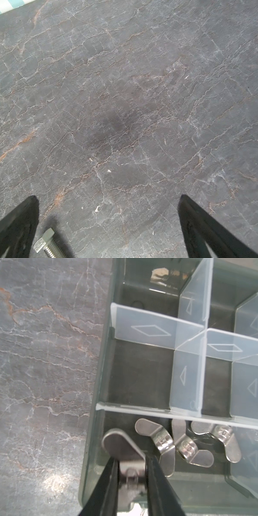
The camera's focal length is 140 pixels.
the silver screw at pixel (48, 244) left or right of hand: left
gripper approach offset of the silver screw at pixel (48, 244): 3 cm
